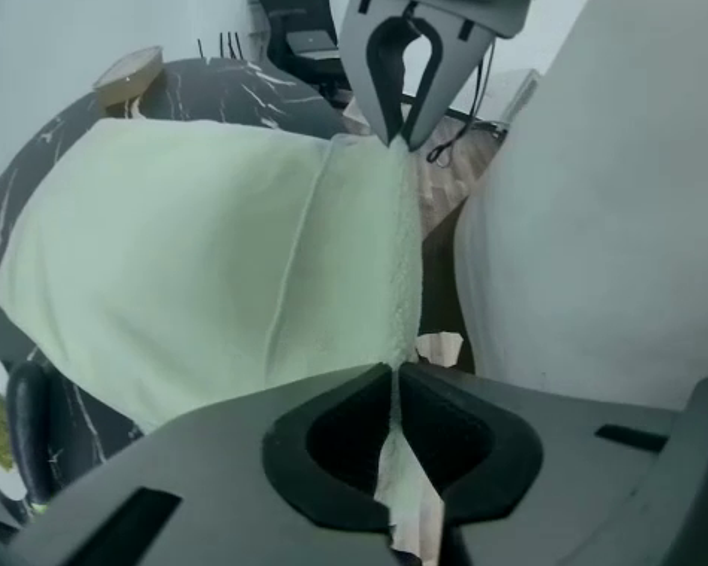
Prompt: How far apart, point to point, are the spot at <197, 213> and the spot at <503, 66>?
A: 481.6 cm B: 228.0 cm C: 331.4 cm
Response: B

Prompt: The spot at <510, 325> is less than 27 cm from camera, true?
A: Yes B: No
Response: A

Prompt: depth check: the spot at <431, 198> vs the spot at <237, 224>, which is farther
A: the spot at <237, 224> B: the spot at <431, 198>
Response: B

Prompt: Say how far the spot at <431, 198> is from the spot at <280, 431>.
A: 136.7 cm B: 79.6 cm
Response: A

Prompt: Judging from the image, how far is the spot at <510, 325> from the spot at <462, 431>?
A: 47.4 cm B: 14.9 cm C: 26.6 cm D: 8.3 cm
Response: D

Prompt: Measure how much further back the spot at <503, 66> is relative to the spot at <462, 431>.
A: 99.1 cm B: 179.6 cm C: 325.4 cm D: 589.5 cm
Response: A

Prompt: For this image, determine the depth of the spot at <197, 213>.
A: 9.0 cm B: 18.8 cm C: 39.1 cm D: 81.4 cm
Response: B

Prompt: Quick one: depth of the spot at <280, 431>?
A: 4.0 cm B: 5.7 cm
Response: B

